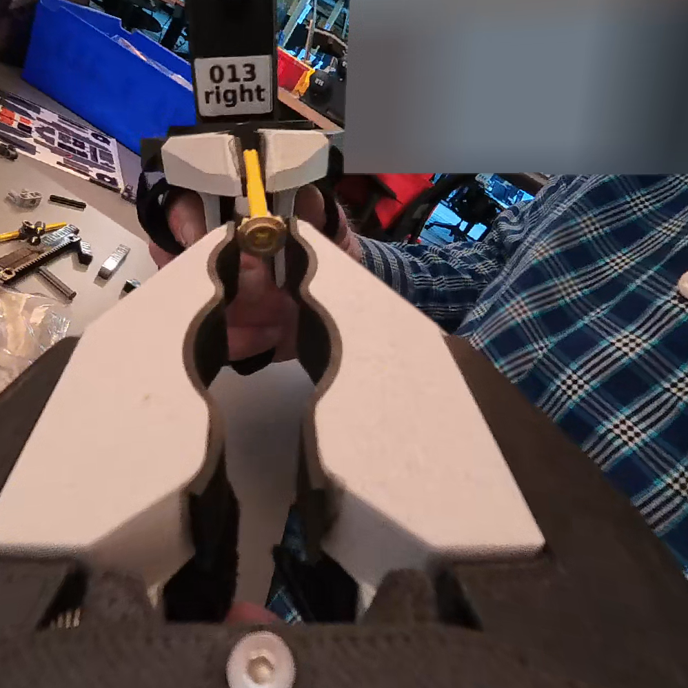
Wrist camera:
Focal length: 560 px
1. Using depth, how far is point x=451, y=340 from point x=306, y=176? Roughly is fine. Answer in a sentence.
A string stretched from point x=451, y=340 to point x=306, y=176 would measure 10 cm.
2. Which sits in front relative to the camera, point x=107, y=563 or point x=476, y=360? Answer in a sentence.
Looking at point x=107, y=563 and point x=476, y=360, what sits nearer the lens is point x=107, y=563.
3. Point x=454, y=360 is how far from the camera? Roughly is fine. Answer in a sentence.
From the viewpoint of this photo, point x=454, y=360 is 9 cm away.
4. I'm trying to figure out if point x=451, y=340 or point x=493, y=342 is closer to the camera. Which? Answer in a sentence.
Between point x=493, y=342 and point x=451, y=340, the nearer to the camera turns out to be point x=451, y=340.
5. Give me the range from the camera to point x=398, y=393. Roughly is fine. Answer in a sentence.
Point x=398, y=393 has a depth from the camera of 9 cm.
